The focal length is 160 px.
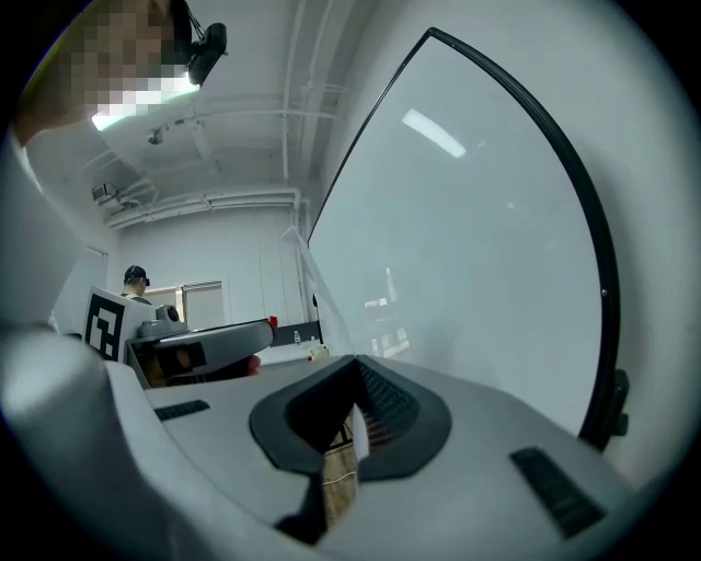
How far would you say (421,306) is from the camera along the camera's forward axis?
283mm

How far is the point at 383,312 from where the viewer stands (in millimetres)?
394

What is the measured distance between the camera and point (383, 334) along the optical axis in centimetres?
40.7

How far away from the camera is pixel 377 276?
395 mm

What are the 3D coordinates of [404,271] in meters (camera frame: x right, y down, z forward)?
(0.098, -0.009, 0.309)

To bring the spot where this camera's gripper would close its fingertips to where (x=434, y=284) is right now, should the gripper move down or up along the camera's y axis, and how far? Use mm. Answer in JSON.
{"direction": "up", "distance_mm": 40}

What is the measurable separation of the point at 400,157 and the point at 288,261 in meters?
2.073

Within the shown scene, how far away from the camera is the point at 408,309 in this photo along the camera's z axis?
316 mm

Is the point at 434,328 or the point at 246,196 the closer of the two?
the point at 434,328

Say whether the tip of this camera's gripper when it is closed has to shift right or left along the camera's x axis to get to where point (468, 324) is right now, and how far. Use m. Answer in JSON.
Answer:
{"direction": "right", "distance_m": 0.172}

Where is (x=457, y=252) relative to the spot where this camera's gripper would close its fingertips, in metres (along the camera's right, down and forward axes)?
(0.151, -0.086, 0.099)

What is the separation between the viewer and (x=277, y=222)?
212.9 centimetres

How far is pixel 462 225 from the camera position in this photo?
0.191 m

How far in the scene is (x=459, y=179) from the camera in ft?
0.586

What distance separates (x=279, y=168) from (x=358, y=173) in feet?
8.014

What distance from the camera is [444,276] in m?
0.232

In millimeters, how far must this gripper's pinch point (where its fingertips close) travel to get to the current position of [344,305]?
516

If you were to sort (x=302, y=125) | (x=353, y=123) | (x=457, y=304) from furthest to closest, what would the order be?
(x=302, y=125), (x=353, y=123), (x=457, y=304)

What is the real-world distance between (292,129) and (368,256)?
7.766ft

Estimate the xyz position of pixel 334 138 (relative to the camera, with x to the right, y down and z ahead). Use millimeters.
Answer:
(-215, -1566, 1555)

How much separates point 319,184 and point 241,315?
2197mm

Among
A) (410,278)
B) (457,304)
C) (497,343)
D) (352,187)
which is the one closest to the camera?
(497,343)

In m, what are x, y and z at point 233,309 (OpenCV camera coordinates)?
(-1.502, 0.421, 1.788)

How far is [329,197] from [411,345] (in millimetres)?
585

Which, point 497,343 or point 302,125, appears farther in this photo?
point 302,125

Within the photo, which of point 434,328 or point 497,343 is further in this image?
point 434,328

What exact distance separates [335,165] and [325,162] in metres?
0.489
